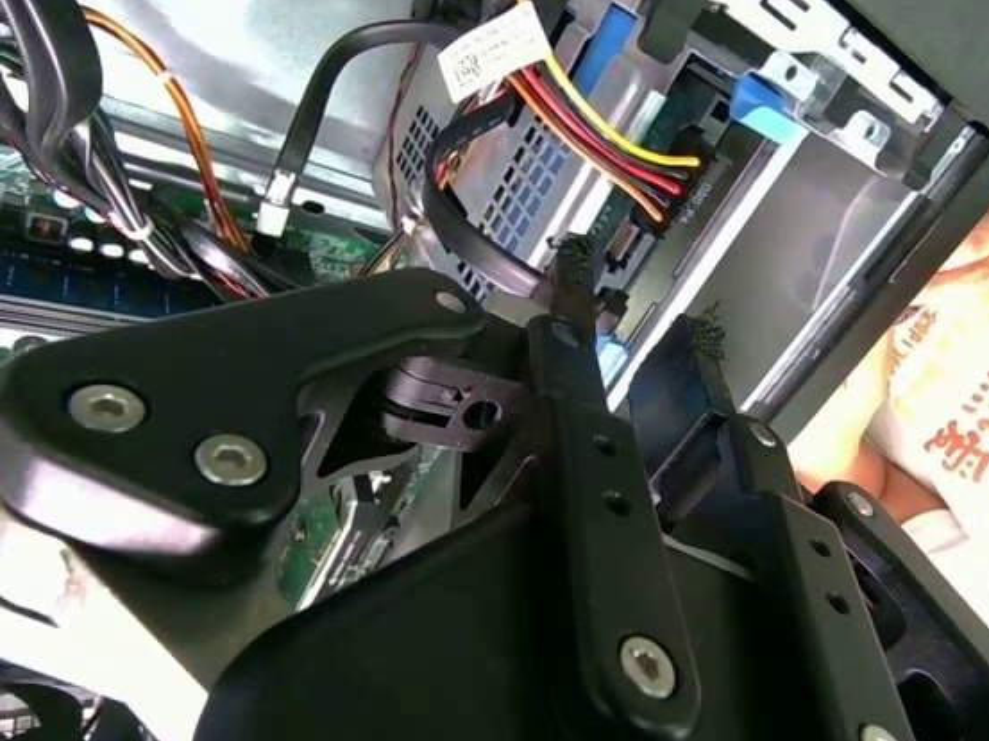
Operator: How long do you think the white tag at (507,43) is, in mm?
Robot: I'd say 24 millimeters.
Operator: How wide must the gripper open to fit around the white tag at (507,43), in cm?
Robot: Just about 1.2 centimeters.
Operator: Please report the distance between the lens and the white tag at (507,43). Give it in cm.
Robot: Around 15.4 centimeters.
